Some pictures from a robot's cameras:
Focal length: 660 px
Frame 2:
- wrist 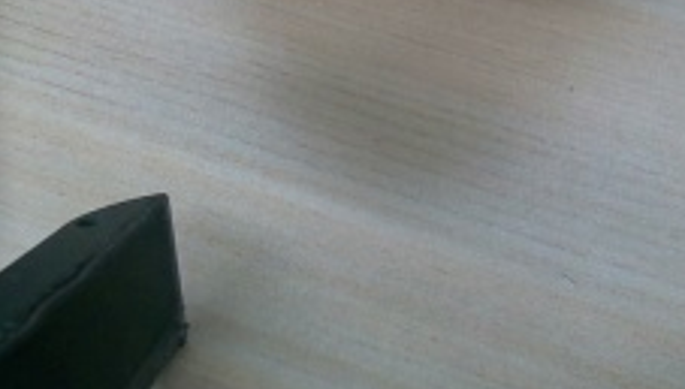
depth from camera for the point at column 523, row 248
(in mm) 113
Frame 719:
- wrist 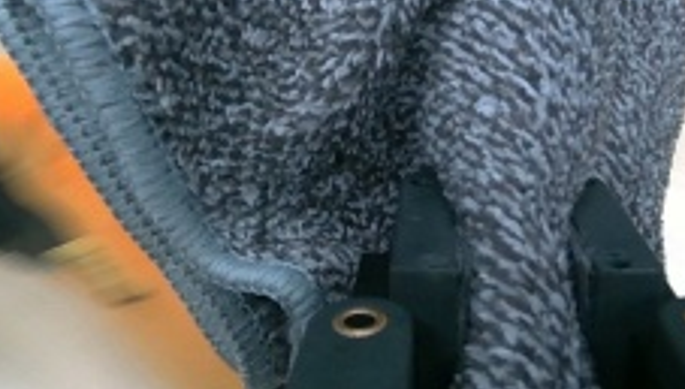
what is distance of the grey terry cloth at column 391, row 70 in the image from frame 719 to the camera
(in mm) 96
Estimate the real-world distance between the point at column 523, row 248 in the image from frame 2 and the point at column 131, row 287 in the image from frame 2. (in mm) 65
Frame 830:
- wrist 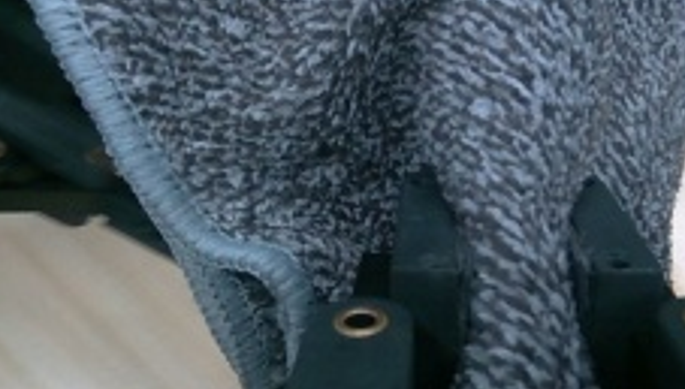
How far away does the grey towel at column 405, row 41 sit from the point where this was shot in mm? 98
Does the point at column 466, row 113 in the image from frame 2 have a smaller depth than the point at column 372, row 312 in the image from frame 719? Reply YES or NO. NO.
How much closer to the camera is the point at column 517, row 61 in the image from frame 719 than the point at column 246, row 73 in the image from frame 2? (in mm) 43
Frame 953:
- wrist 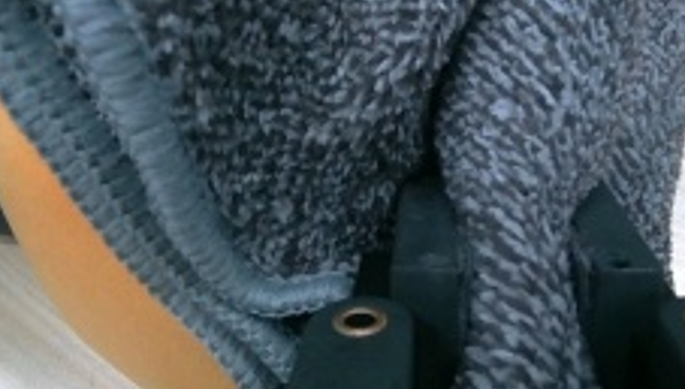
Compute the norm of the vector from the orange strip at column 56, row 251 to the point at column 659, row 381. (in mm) 115
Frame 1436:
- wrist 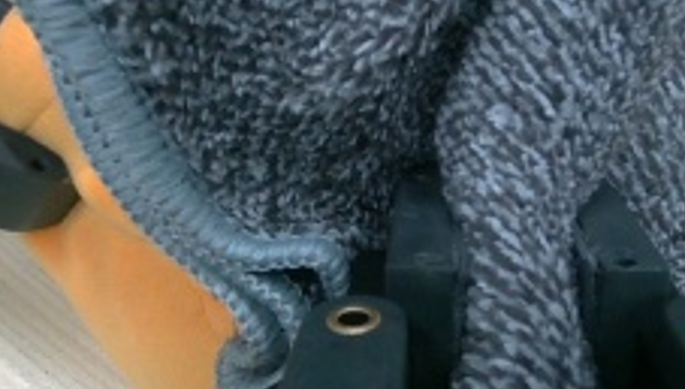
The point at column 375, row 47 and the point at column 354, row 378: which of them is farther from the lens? point at column 375, row 47
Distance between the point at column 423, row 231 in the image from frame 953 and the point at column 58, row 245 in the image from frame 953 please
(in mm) 83
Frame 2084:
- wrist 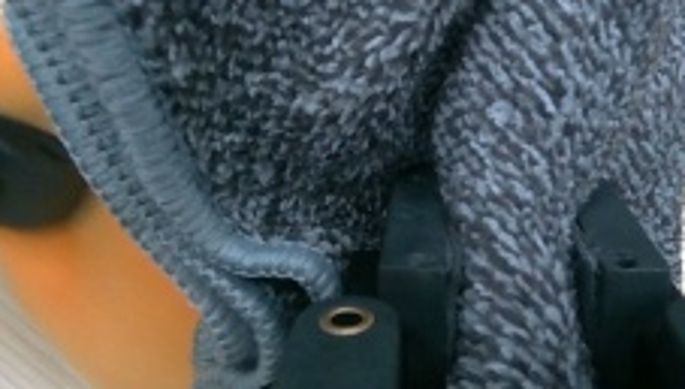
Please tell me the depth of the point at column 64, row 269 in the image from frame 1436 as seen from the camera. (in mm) 141
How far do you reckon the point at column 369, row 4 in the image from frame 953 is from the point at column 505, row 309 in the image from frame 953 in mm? 46
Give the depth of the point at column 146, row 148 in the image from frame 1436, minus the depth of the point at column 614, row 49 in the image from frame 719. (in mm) -25
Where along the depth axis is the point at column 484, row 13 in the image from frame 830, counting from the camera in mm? 93
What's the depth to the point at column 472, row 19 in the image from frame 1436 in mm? 86
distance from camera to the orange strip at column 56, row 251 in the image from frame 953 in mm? 138
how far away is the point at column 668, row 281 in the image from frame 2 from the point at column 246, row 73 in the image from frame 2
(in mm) 89
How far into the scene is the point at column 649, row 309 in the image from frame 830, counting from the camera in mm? 74
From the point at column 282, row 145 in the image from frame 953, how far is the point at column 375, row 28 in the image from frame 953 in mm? 21
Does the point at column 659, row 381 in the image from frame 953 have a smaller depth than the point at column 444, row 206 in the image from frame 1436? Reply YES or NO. YES.
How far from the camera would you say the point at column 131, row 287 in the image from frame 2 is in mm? 80
